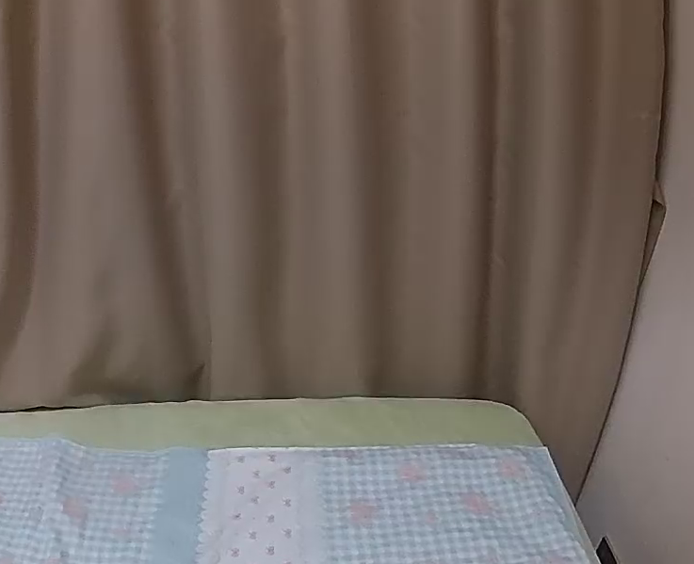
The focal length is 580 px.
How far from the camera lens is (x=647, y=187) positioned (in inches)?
31.97

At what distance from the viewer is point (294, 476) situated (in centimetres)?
79.1

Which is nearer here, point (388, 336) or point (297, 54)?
point (297, 54)

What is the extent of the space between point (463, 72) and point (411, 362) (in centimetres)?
50.8

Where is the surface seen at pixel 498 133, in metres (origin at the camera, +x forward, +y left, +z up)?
(0.841, -0.229, 0.232)

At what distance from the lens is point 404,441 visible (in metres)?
0.897

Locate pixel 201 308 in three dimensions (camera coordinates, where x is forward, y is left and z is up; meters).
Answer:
(0.971, 0.248, -0.041)

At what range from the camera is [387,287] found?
96.9cm

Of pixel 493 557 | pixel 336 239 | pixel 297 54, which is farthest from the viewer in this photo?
pixel 336 239

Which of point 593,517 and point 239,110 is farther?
point 593,517

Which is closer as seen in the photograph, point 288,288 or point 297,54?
point 297,54

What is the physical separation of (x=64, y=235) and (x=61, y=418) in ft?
1.044

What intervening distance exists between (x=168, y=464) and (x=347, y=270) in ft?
1.349

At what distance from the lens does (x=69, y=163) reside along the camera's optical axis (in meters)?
0.797

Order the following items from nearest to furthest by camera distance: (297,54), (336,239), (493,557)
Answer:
1. (493,557)
2. (297,54)
3. (336,239)

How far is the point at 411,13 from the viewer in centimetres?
75.0

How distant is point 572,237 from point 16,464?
0.948 meters

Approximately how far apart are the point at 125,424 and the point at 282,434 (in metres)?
0.265

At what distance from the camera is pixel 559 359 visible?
966mm

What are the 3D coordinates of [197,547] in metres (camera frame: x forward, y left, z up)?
(0.663, 0.190, -0.335)

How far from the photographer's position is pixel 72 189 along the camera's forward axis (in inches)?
31.97

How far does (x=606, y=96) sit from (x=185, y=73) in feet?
1.977

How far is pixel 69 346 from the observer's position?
900mm
